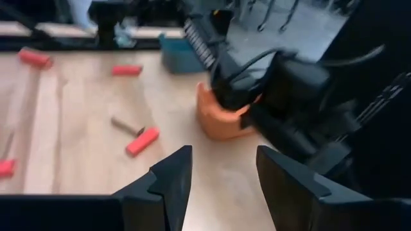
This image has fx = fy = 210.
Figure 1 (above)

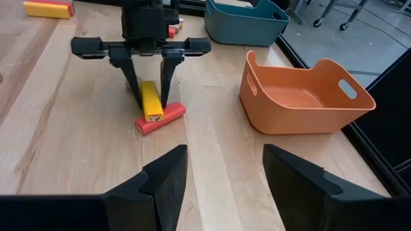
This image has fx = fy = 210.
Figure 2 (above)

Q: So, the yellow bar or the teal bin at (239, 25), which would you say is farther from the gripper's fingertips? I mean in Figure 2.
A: the teal bin
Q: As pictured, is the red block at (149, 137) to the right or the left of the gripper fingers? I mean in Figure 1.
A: left
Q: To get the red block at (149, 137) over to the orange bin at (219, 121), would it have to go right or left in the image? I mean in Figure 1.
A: right
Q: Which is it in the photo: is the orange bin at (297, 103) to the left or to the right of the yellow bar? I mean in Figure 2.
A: right
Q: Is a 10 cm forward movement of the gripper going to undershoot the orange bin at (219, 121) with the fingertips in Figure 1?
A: yes
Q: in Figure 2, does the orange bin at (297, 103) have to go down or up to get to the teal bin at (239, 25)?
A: up
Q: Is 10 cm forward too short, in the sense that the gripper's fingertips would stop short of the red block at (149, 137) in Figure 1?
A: yes
